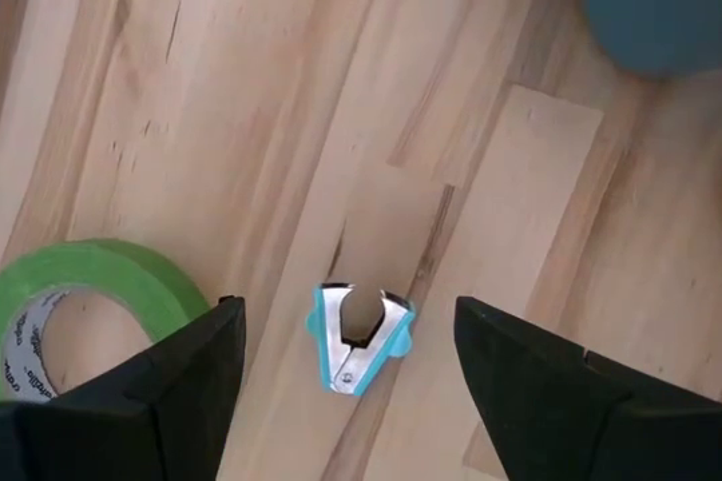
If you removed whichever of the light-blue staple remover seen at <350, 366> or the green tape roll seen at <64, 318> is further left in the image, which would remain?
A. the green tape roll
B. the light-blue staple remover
B

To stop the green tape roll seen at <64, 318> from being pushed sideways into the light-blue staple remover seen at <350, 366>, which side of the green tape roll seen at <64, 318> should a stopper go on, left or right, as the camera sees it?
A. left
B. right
B

